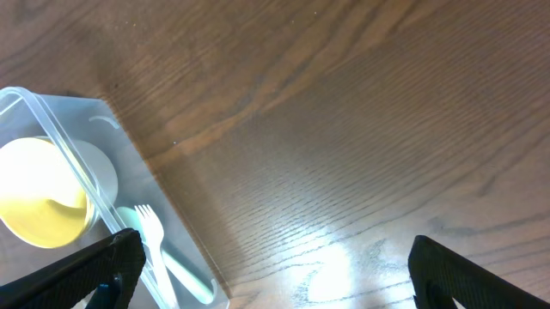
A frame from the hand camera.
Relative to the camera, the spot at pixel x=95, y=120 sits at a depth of 12.7 in.
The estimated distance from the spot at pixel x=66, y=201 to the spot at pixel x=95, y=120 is 4.0 in.
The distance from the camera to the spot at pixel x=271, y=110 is 11.5 in.
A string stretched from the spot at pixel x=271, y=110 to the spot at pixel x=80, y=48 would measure 9.2 in.
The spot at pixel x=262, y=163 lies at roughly 11.9 in from the camera.
